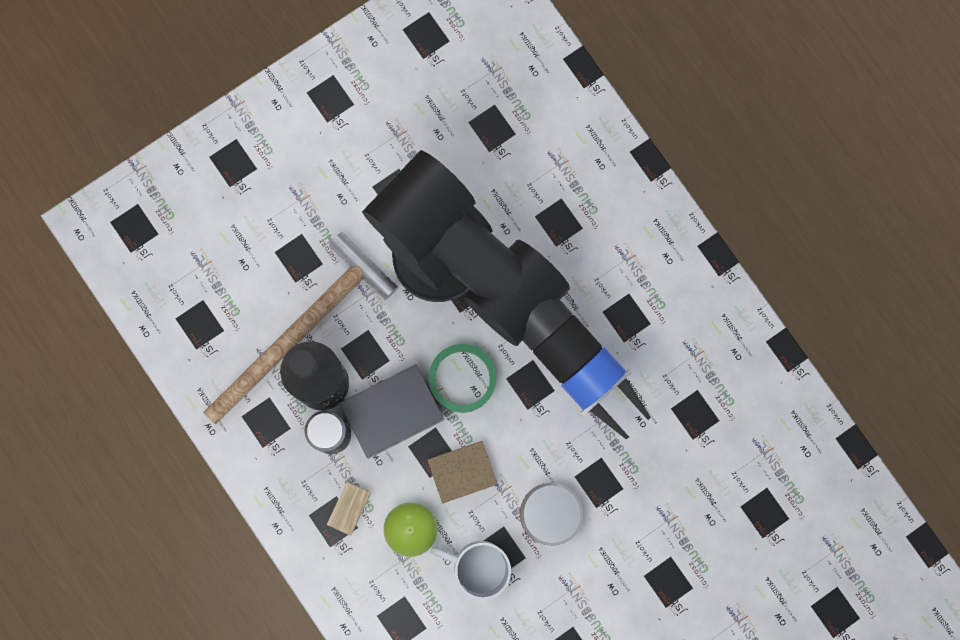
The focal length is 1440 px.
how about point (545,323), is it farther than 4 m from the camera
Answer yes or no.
No.

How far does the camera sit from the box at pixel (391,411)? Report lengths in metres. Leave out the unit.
1.95

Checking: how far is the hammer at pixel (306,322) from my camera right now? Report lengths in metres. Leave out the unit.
1.98

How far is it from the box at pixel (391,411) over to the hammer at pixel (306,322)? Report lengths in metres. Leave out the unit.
0.17

